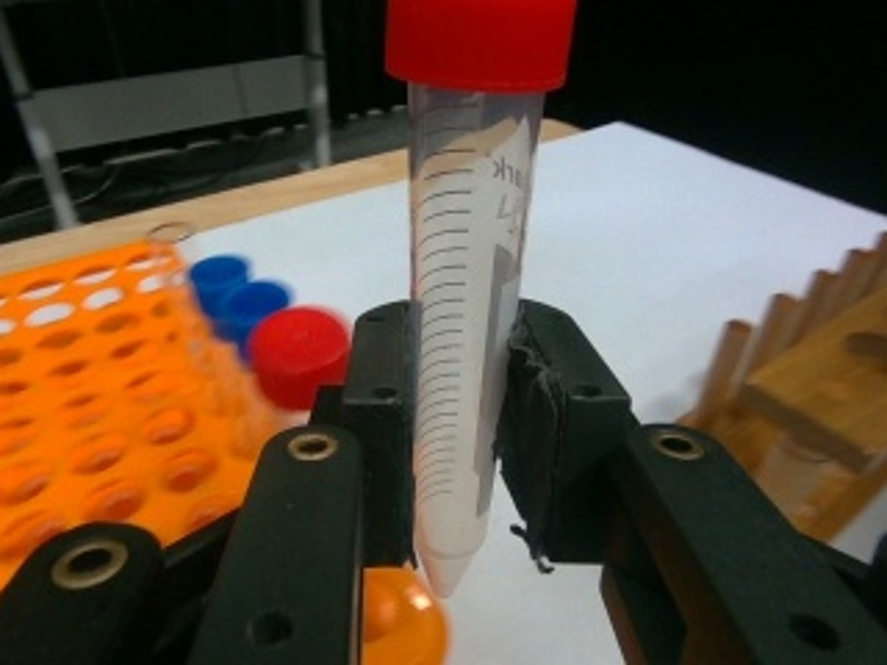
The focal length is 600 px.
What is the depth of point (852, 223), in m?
0.44
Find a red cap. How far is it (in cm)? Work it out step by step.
Location: (464, 45)
Edges: (389, 45), (566, 45)
Size in the image = 566 - 389 = 177 px
Physical size ~ 1.9 cm
Distance = focal length * physical size / size in the image = 600 * 1.9 / 177 = 6.4 cm
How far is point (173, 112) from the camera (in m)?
1.59
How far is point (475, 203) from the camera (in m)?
0.07
